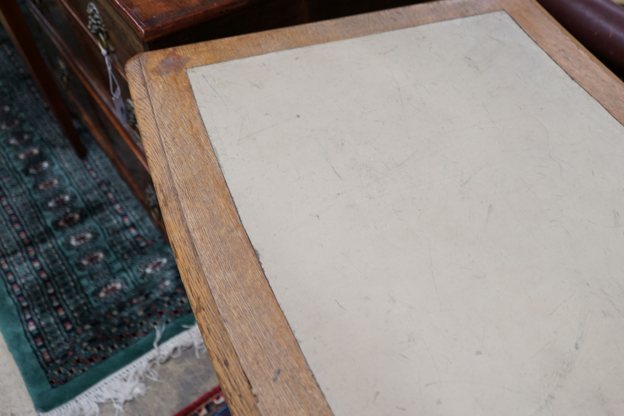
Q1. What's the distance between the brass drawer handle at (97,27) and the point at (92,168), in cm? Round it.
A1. 55 cm.

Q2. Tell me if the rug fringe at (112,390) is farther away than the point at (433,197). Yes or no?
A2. Yes.

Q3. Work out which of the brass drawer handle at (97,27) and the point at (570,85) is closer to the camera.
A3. The point at (570,85).

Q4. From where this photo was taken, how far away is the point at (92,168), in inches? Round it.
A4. 59 in.

